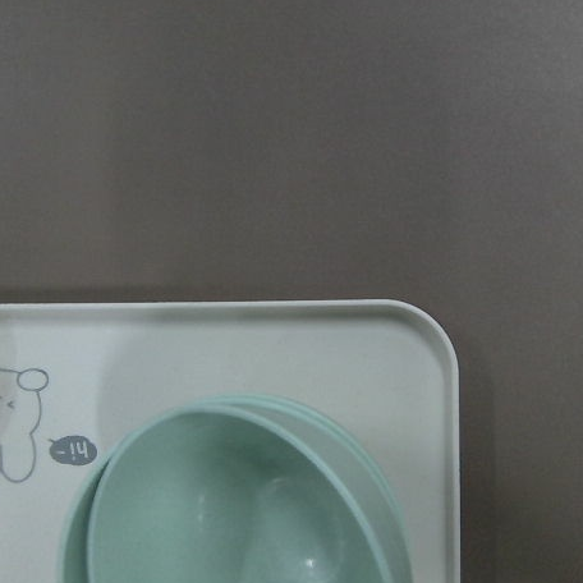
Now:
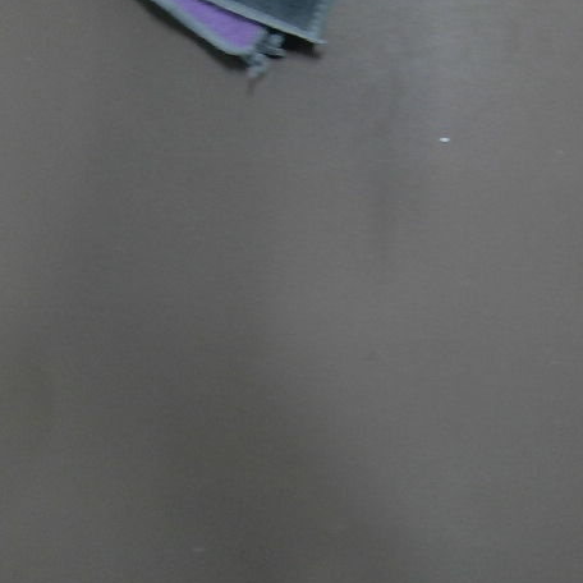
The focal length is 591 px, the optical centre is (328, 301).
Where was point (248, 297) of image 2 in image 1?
out of view
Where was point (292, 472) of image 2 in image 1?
out of view
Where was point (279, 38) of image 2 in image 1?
out of view
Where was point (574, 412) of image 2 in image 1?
out of view
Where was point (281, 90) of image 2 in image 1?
out of view
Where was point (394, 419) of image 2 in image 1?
out of view
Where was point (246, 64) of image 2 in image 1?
out of view
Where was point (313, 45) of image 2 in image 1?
out of view
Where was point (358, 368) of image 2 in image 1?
out of view
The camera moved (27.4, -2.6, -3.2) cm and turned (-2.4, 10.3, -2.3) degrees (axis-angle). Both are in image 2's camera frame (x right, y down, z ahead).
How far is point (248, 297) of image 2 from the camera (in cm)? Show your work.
In image 1: out of view, so can't triangulate
Estimated depth ≈ 31.8 cm
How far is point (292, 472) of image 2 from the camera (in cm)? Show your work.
In image 1: out of view, so can't triangulate
Estimated depth ≈ 32.2 cm
